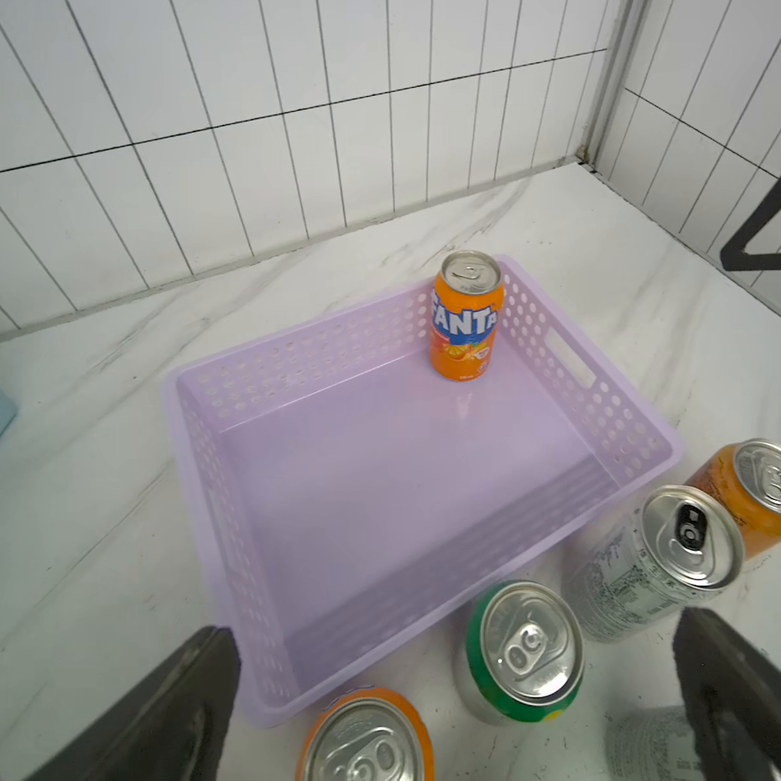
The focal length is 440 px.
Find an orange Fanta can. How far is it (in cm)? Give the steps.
Position in the image: (467, 302)
Edge pixels: (454, 380), (475, 251)
Span in pixels = sqrt((475 - 454)^2 + (380 - 251)^2) = 131 px
Actual span: about 11.8 cm
Depth = focal length * actual span / span in pixels = 440 * 11.8 / 131 = 39.6 cm
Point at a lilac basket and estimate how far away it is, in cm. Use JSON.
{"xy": [380, 483], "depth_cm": 38.4}
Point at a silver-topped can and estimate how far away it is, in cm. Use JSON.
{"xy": [519, 657], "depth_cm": 22.1}
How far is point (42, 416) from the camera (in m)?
0.404
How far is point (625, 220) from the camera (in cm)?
62.0
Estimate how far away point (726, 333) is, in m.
0.507
